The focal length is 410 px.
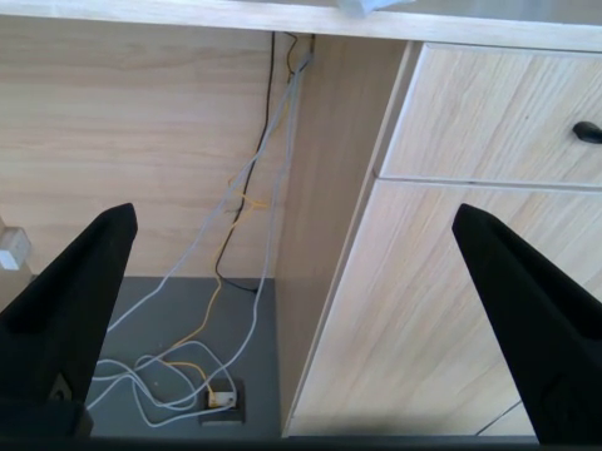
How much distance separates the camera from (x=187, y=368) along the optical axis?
1017mm

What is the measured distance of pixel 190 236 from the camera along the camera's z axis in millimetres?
1073

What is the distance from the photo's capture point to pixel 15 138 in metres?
0.843

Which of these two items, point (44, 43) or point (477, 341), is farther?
point (44, 43)

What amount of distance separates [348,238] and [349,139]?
10.7 centimetres

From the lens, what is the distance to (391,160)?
1.238ft

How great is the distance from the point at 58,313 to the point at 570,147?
41.8 centimetres

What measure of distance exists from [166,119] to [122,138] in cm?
10.7

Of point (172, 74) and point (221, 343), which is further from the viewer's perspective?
point (221, 343)

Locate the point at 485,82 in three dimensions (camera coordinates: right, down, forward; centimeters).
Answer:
(13.8, -10.7, 33.3)

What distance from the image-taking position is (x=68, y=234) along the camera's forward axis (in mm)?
1046

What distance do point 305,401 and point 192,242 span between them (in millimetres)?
530

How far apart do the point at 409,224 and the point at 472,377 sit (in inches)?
15.31

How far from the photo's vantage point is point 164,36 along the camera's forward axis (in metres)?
0.737

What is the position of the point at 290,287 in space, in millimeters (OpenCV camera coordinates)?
(-23, 132, 876)

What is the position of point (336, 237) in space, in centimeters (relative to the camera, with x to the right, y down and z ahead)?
(4.2, 1.6, 50.4)

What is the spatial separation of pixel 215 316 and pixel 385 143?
0.857 meters

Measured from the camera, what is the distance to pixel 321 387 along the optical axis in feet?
2.309

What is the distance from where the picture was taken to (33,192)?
94.0 cm

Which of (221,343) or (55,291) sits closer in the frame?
(55,291)

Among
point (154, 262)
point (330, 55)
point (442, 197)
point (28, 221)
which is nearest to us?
point (442, 197)

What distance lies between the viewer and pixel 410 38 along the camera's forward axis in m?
0.305

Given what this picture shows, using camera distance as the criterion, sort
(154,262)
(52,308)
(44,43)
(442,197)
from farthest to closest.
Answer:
(154,262), (44,43), (442,197), (52,308)
